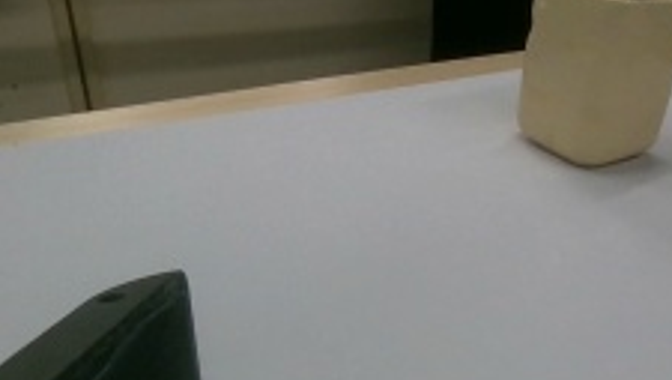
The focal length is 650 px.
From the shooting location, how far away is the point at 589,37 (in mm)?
381

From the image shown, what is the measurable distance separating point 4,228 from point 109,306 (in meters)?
0.288

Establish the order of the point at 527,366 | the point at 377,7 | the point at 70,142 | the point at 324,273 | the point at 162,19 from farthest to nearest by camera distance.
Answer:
the point at 377,7
the point at 162,19
the point at 70,142
the point at 324,273
the point at 527,366

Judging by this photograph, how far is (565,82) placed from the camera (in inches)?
15.82

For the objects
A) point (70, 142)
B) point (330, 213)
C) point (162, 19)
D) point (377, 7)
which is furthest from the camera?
point (377, 7)

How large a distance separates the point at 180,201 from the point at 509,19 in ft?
3.510

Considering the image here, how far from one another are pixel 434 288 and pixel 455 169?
134 millimetres

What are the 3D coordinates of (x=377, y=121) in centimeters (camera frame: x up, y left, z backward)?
(5.0, -3.2, -48.1)

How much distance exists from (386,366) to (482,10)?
1217 mm

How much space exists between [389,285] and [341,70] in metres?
1.556

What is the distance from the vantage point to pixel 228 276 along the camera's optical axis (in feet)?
0.997

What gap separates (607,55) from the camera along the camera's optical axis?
1.241ft

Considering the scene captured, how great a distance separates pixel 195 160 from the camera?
0.414 meters

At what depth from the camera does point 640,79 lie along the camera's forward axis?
390 millimetres

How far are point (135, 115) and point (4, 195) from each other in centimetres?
17.0

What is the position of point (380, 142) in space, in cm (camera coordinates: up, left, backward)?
(3.2, -3.2, -44.7)

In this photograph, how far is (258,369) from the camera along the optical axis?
0.248 metres

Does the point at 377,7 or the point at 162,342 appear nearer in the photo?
the point at 162,342

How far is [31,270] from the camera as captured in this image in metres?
0.308

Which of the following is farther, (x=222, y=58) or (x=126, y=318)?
(x=222, y=58)

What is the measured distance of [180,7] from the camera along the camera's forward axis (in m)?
1.548

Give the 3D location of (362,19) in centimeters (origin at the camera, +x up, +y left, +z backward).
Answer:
(45.1, -7.9, -178.2)

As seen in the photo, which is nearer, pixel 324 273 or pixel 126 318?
pixel 126 318
